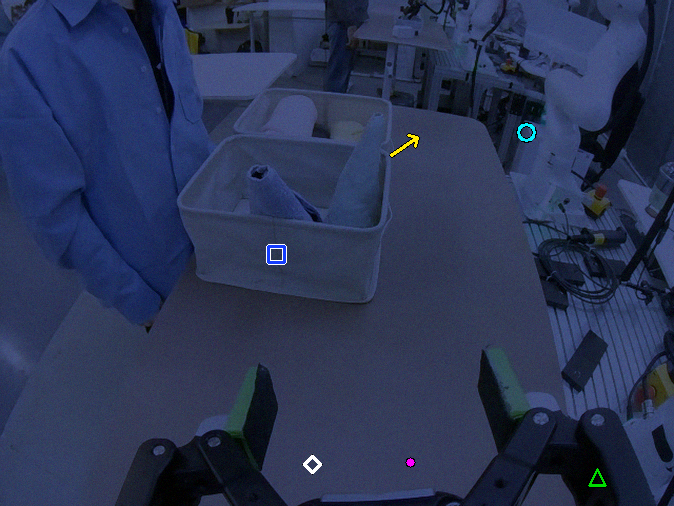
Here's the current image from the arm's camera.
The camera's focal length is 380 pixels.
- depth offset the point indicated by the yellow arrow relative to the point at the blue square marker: 44.7 cm
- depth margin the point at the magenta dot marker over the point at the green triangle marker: 32.3 cm
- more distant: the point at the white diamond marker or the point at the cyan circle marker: The point at the cyan circle marker
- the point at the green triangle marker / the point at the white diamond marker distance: 37.6 cm
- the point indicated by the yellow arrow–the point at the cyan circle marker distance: 161.5 cm
